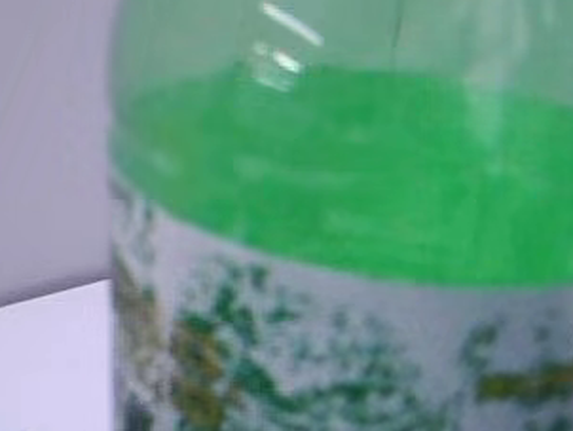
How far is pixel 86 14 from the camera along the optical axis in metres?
0.36

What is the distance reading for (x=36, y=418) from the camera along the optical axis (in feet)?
1.04

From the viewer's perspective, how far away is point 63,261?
399mm

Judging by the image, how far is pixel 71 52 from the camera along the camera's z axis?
1.177ft

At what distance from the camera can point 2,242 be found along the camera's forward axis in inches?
14.79

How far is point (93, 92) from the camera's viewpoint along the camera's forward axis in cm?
37.3

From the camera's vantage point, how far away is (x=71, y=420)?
1.047ft

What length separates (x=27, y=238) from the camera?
383mm
